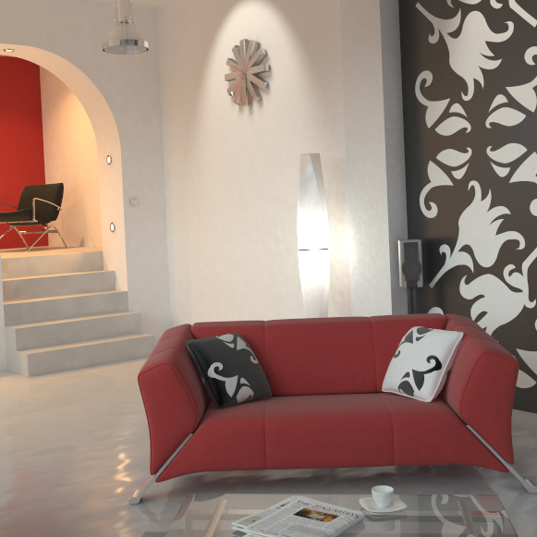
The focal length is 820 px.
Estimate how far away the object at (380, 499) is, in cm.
292.5
